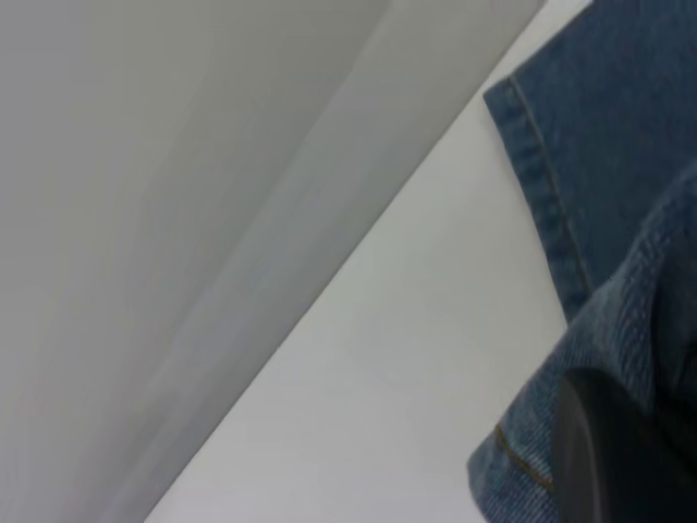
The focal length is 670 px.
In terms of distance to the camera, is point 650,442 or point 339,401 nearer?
point 650,442

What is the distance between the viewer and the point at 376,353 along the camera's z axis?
0.369 metres

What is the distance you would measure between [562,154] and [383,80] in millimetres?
126

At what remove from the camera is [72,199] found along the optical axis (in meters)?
0.342

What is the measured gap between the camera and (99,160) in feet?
1.104

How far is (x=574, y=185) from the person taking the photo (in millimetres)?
306

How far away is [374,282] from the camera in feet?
1.232

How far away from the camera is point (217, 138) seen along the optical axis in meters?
0.374

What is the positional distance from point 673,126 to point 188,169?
0.245 metres

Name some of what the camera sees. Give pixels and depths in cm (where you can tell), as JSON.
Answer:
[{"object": "leg", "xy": [523, 470]}, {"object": "pale wall", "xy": [164, 218], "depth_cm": 39.0}]

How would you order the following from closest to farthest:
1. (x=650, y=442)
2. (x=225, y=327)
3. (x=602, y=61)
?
(x=650, y=442) → (x=602, y=61) → (x=225, y=327)

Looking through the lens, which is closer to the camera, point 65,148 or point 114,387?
point 65,148

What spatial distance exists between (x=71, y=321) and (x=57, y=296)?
2.6 cm

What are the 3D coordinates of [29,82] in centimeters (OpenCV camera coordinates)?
(-14.3, -8.2, 29.5)

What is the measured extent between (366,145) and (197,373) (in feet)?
0.676

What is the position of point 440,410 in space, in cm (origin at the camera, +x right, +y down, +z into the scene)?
(4.3, 7.2, 34.2)

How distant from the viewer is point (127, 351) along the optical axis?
1.471 ft

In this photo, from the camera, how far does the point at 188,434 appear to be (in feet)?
1.619
